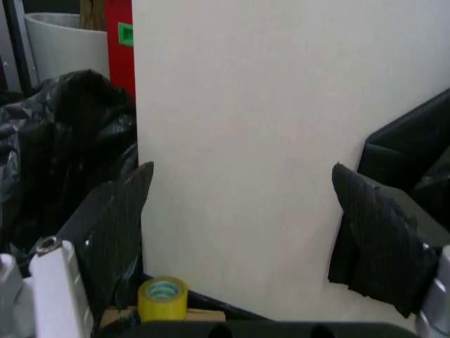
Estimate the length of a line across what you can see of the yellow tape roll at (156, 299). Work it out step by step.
Physical span ≈ 11.6 cm
Edge pixels: (138, 299), (186, 299)
Span in pixels = 186 - 138 = 48 px
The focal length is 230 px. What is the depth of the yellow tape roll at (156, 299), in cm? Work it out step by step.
Depth = focal length × physical span / span in pixels = 230 × 11.6 / 48 = 55.6 cm
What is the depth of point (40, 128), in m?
0.385
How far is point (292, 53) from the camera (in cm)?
39.4
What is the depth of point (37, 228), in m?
0.395
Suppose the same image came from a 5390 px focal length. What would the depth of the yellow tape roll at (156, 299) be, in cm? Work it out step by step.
Depth = focal length × physical span / span in pixels = 5390 × 11.6 / 48 = 1302.6 cm
